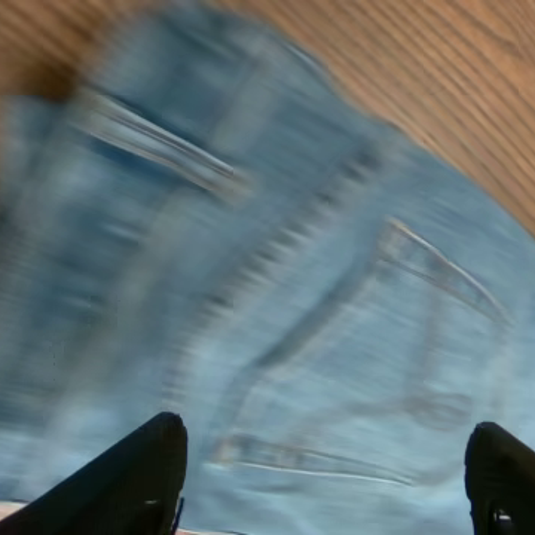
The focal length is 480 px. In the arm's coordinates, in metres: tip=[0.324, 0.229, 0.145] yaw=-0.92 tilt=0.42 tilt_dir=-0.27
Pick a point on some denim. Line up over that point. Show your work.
Denim: pixel (254, 274)
Going straight down, the gripper lands at: (221, 275)
Offset right in the image ≈ 0.016 m
Offset up in the image ≈ 0.000 m
Image right, in the arm's axes = (cos(yaw), sin(yaw)) = (cos(-0.92), sin(-0.92)) = (0.606, -0.796)
Image up, in the arm's axes = (-sin(yaw), cos(yaw)) = (0.796, 0.606)
Move = offset right × image right + offset up × image up = 0.016 × (0.606, -0.796) + 0.000 × (0.796, 0.606) = (0.010, -0.013) m
New position = tip + move = (0.324, 0.229) + (0.010, -0.013) = (0.334, 0.216) m
Length of the move = √(0.010² + (-0.013)²) = 0.016 m
Lined up before the move (within 0.02 m)? 0.016 < 0.02, so yes
